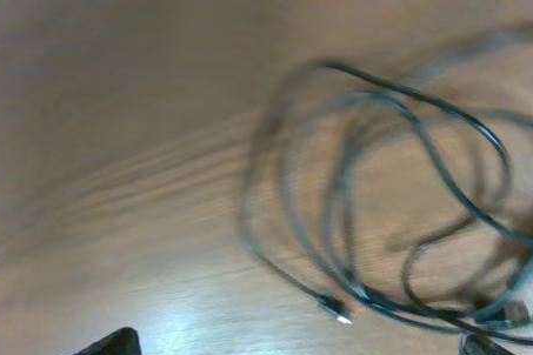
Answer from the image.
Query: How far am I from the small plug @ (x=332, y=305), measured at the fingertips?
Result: 171 millimeters.
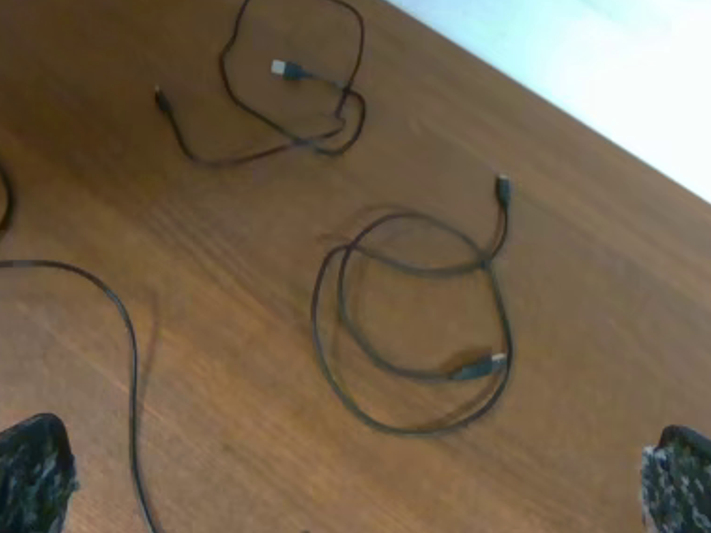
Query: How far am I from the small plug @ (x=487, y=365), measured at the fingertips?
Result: 388 millimeters.
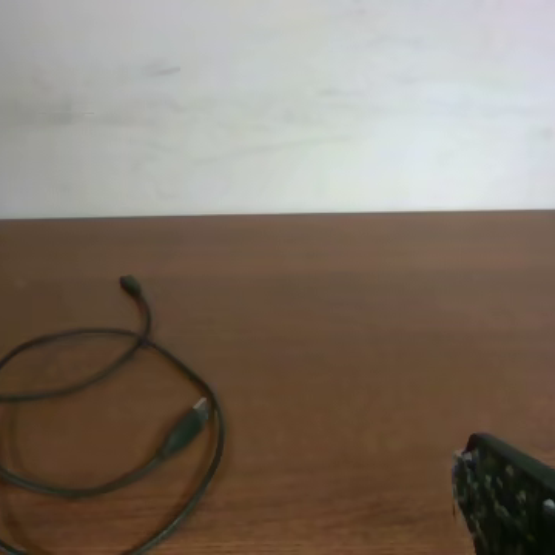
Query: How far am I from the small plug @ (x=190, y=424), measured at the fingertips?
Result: 239 millimeters.
